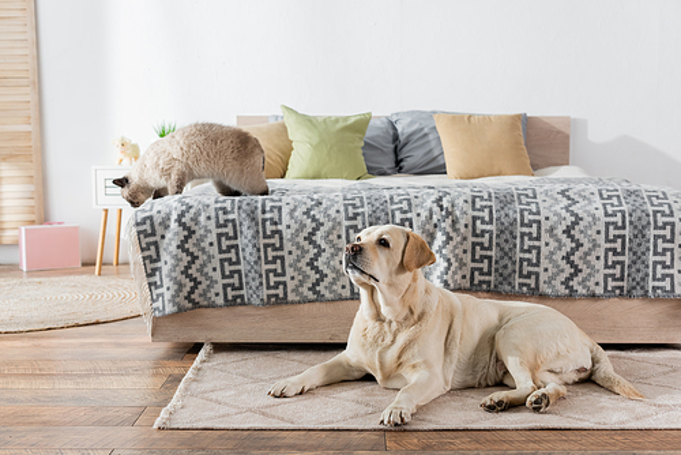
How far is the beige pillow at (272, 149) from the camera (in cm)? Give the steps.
Edge pixels: (257, 124), (283, 177)
True size ≈ 33.3 cm
Size in the image = √((283 - 257)² + (177 - 124)²) = 59 px
Focal length ≈ 570 px
Distance from the camera = focal length · true size / size in the image = 570 · 33.3 / 59 = 321.7 cm
